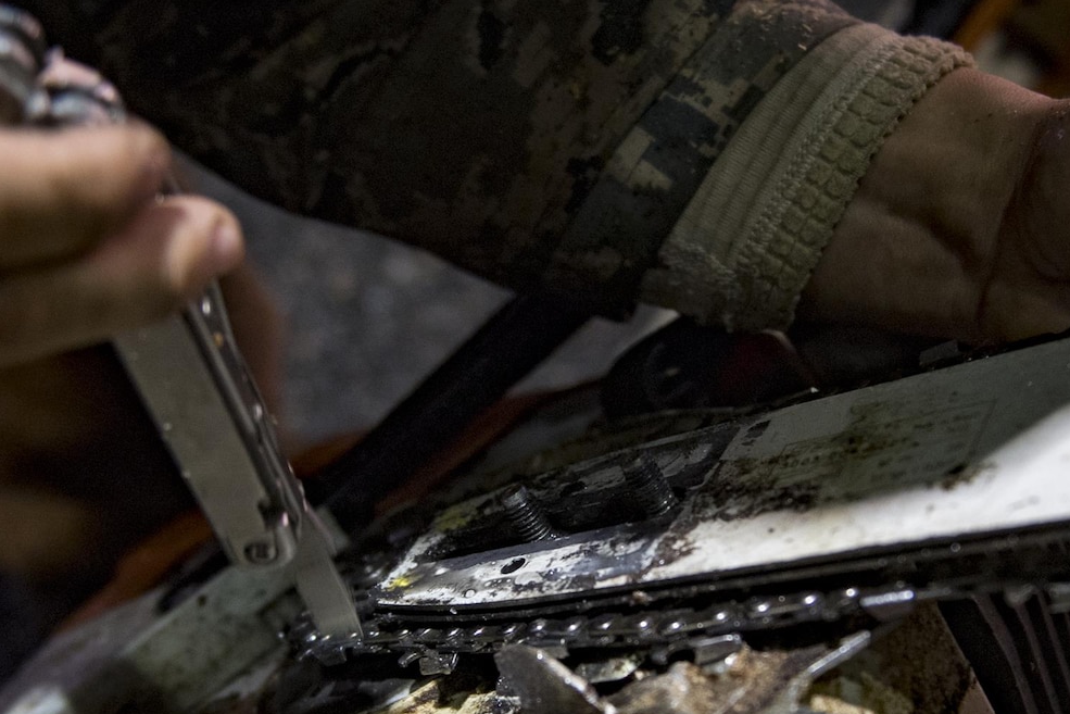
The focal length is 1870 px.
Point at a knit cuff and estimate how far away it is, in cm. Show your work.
Position in the image: (793, 177)
Opposite edges: (684, 312), (902, 38)
Apparent size = √((902 - 684)² + (312 - 38)²) = 350 px
Real size ≈ 7.5 cm
Depth = focal length · real size / apparent size = 1870 · 7.5 / 350 = 40.1 cm
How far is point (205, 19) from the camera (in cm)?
45.1
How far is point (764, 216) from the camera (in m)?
0.402
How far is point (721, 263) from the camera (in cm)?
41.0
